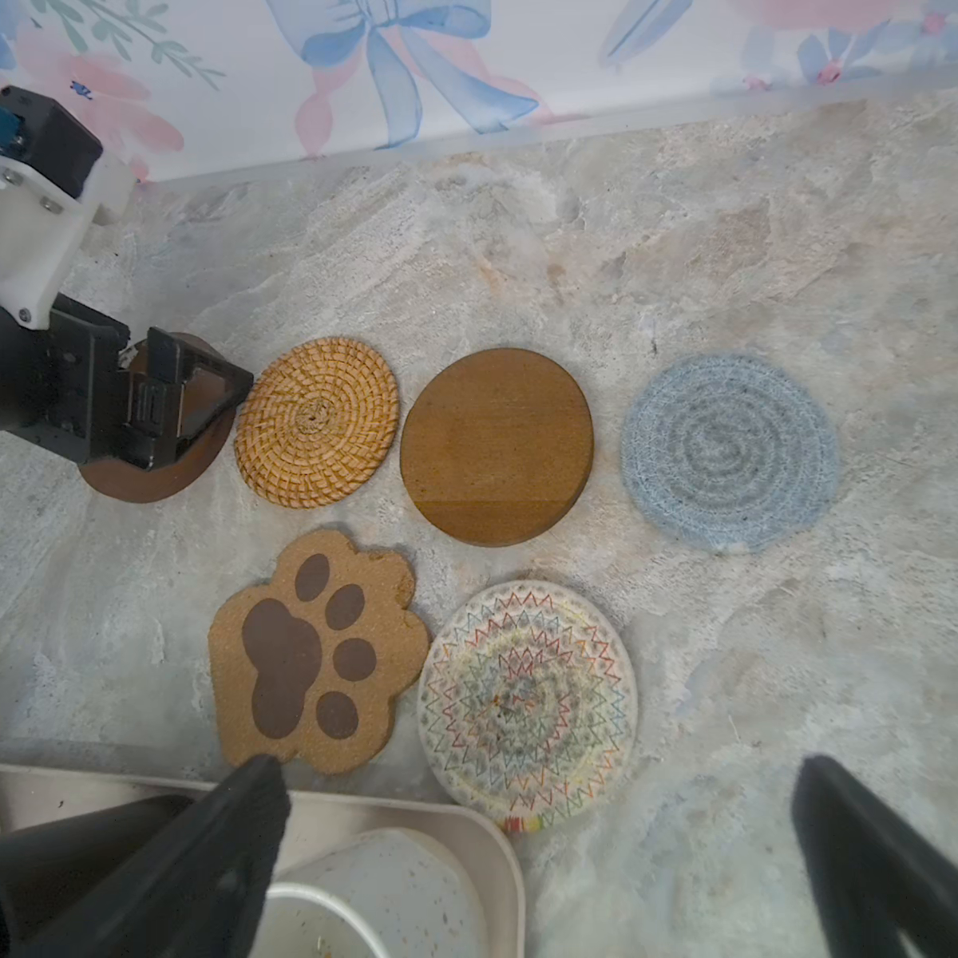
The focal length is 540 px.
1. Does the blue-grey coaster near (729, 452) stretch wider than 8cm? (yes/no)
Yes.
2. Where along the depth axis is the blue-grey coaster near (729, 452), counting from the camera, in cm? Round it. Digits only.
28
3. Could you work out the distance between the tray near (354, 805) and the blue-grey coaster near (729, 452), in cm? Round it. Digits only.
25
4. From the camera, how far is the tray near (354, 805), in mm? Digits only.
259
